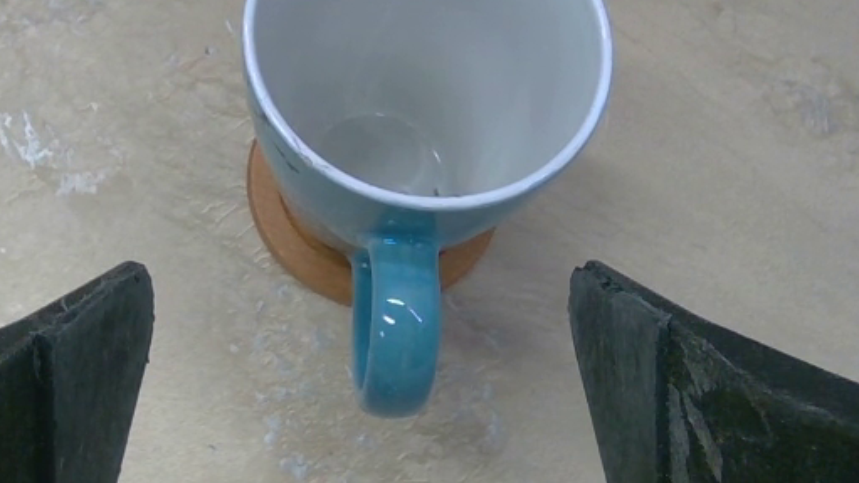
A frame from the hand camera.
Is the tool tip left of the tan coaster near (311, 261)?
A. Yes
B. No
B
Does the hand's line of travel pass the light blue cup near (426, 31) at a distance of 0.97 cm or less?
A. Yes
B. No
B
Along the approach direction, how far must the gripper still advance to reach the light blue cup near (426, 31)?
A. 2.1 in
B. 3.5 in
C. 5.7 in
B
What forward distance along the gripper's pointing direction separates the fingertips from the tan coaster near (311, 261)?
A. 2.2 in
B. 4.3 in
A
